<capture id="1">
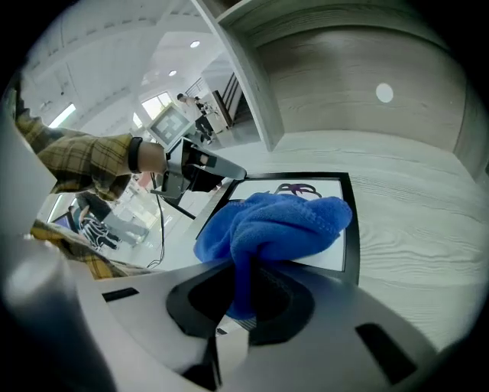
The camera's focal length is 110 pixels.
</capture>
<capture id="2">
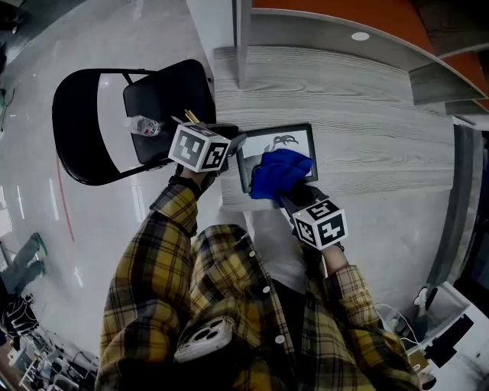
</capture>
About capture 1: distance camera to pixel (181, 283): 53 mm.
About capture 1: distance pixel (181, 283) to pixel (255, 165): 264 mm.
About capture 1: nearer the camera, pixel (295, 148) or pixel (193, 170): Pixel (193, 170).
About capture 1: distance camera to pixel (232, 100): 3270 mm.
